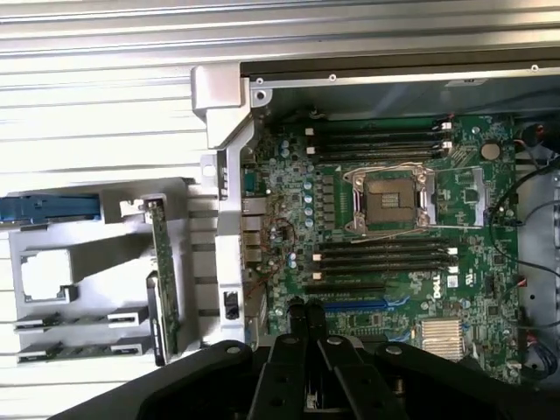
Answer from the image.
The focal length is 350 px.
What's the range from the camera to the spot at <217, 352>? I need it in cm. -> Approx. 9.9 cm.
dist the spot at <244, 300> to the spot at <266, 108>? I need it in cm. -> Approx. 13.9 cm.
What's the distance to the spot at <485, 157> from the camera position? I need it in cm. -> Approx. 37.8 cm.
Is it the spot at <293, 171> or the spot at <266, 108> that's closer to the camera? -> The spot at <266, 108>.
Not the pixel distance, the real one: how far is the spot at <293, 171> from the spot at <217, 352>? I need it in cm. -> Approx. 30.3 cm.
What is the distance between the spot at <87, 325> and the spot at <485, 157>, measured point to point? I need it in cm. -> Approx. 48.6 cm.
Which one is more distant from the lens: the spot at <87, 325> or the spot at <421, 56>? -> The spot at <87, 325>.
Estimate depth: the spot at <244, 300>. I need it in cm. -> Approx. 24.6 cm.
